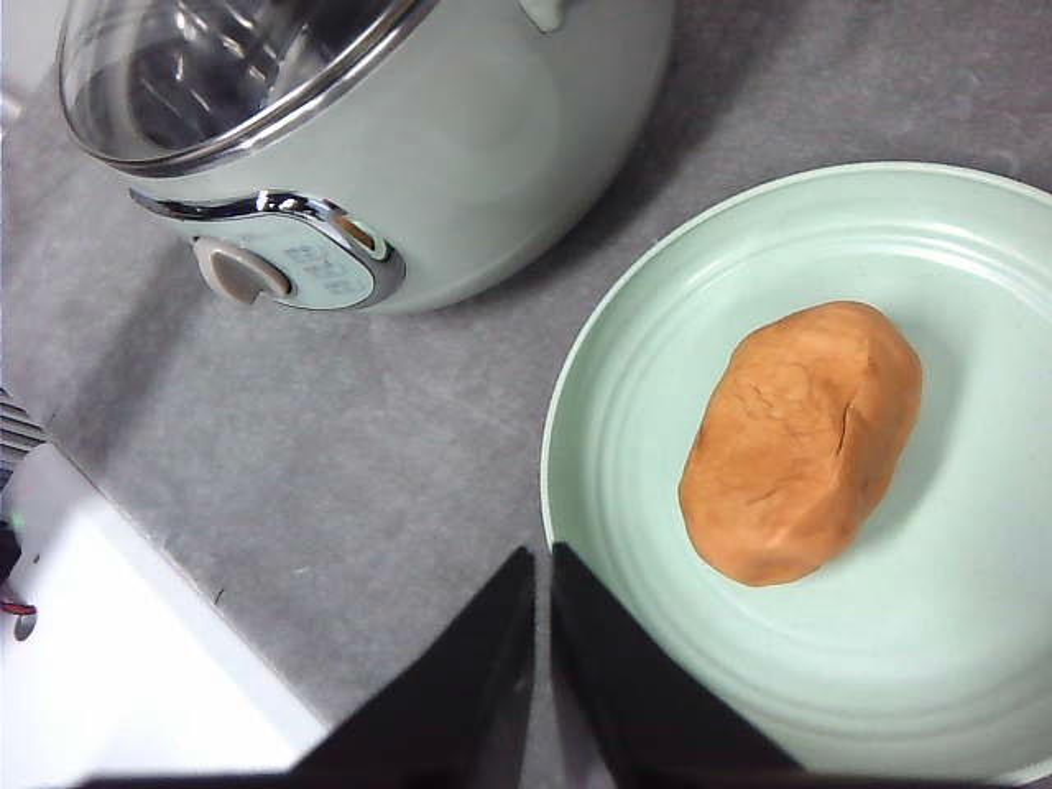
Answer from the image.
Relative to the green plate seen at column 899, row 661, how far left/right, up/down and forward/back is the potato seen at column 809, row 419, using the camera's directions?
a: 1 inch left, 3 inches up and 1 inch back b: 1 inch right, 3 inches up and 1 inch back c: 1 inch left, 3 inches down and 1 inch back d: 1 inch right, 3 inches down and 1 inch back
a
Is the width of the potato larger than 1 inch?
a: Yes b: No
a
